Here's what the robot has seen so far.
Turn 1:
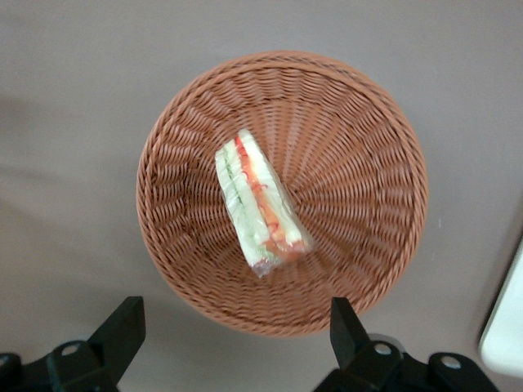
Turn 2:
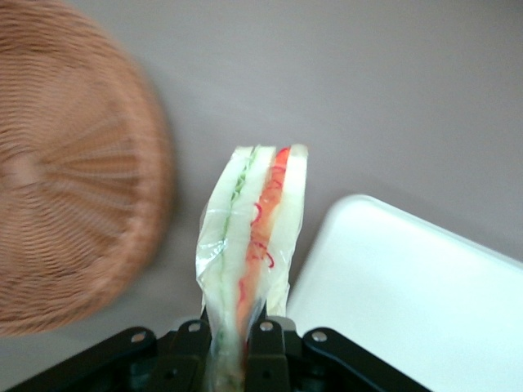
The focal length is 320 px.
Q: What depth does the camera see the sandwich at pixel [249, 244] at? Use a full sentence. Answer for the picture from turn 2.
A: The sandwich at pixel [249, 244] appears at a camera distance of 136 mm.
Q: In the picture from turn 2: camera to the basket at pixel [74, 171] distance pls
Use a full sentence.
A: In camera coordinates, the basket at pixel [74, 171] has a depth of 305 mm.
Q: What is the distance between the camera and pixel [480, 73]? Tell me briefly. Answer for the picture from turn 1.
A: From the lens, pixel [480, 73] is about 337 mm away.
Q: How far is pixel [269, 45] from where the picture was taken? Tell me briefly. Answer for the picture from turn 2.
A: The camera's distance to pixel [269, 45] comes out to 306 mm.
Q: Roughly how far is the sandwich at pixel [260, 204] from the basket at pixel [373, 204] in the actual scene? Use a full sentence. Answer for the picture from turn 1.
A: The distance from the sandwich at pixel [260, 204] to the basket at pixel [373, 204] is 151 mm.
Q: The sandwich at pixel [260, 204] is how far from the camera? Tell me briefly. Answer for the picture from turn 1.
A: The sandwich at pixel [260, 204] sits 270 mm from the camera.
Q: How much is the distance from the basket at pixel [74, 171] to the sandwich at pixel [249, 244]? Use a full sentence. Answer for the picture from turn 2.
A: Between the basket at pixel [74, 171] and the sandwich at pixel [249, 244], the distance is 249 mm.
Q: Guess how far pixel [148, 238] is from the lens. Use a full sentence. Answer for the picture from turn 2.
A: From where the picture was taken, pixel [148, 238] is about 272 mm away.
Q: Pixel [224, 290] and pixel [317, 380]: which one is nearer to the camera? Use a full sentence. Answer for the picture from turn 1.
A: The nearer to the camera, of pixel [224, 290] and pixel [317, 380], is pixel [224, 290].
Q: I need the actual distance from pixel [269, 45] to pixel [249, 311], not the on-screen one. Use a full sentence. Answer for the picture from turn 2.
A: The real-world distance between pixel [269, 45] and pixel [249, 311] is approximately 267 mm.
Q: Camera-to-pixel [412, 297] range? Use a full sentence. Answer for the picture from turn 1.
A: From where the picture was taken, pixel [412, 297] is about 395 mm away.
